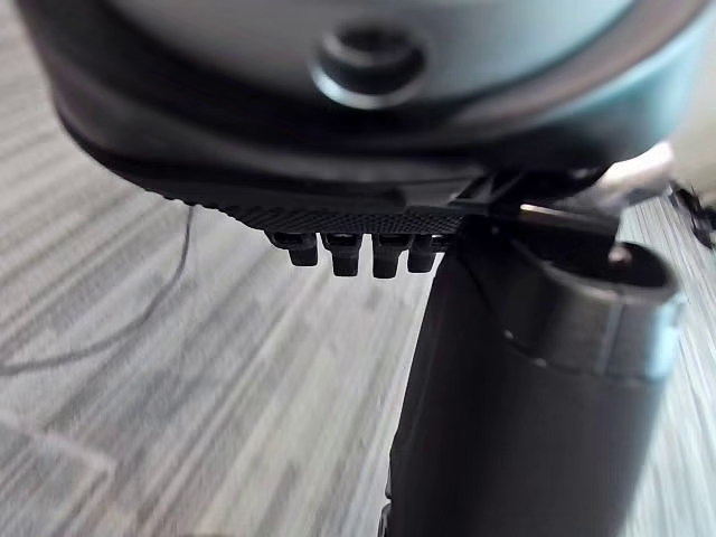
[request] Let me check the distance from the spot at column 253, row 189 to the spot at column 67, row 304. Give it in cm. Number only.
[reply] 72.0
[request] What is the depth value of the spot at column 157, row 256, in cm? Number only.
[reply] 67.1
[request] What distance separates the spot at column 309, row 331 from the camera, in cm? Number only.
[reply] 71.7
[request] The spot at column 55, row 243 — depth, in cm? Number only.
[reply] 61.0
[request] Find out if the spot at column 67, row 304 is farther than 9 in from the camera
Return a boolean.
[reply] True
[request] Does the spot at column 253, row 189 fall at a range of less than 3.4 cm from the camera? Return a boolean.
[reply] False
